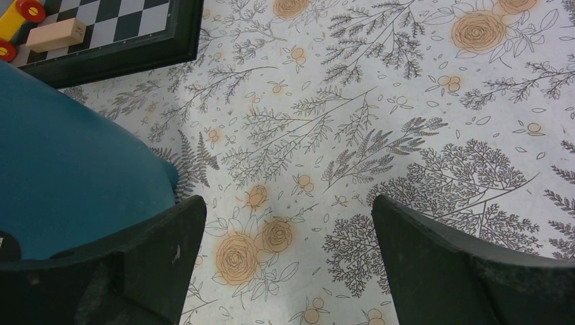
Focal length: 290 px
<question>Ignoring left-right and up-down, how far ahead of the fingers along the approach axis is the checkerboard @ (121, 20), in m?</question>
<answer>0.261 meters</answer>
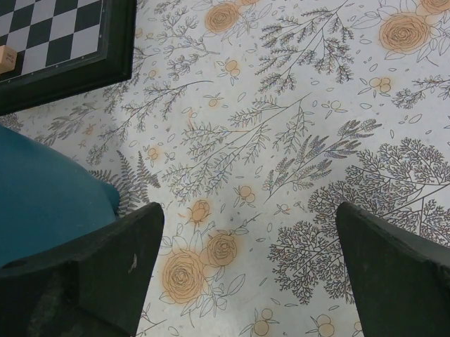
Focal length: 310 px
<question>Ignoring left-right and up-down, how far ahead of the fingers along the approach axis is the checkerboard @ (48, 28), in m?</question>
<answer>0.275 meters</answer>
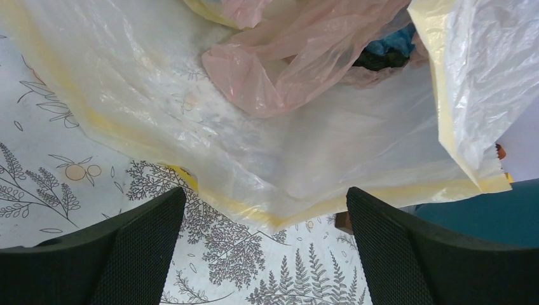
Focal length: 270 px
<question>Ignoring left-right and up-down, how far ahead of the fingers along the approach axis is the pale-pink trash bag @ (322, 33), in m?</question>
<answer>0.135 meters</answer>
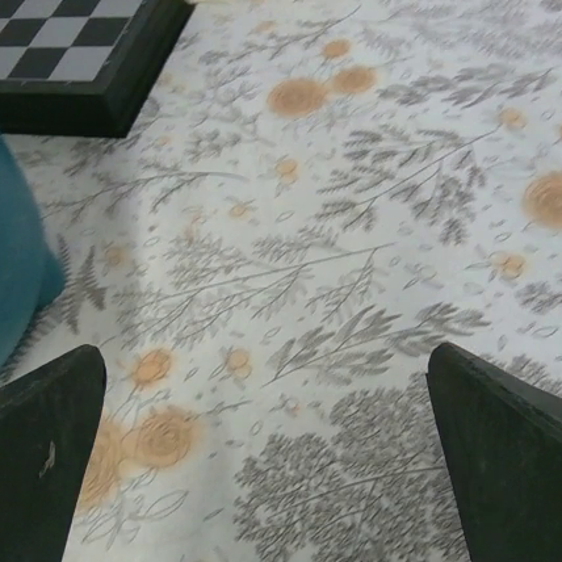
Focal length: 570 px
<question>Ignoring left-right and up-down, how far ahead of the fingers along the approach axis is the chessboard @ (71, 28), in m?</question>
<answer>0.330 meters</answer>
